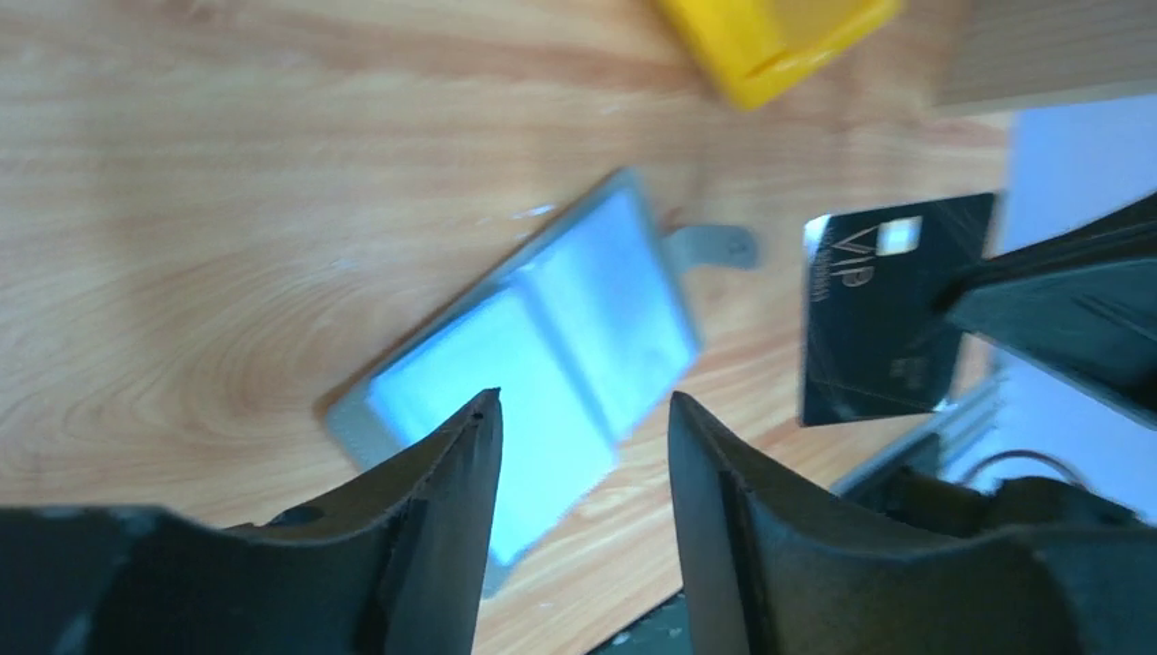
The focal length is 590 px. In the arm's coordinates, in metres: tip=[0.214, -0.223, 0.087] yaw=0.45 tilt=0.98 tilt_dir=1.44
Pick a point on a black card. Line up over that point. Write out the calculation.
Black card: at (890, 253)
Where the gripper would land: (449, 362)
Error right in the image ≈ 0.088 m
Error up in the image ≈ 0.039 m
Image right, in the arm's axes = (cos(yaw), sin(yaw)) = (cos(0.45), sin(0.45)) = (0.900, 0.435)
Image up, in the arm's axes = (-sin(yaw), cos(yaw)) = (-0.435, 0.900)
Move = error right * image right + error up * image up = 0.088 * (0.900, 0.435) + 0.039 * (-0.435, 0.900) = (0.062, 0.073) m
Goal = tip + move = (0.214, -0.223) + (0.062, 0.073) = (0.276, -0.150) m
Length of the move = sqrt(0.062^2 + 0.073^2) = 0.096 m
Lined up already (within 0.02 m)? 0.096 >= 0.02, so no
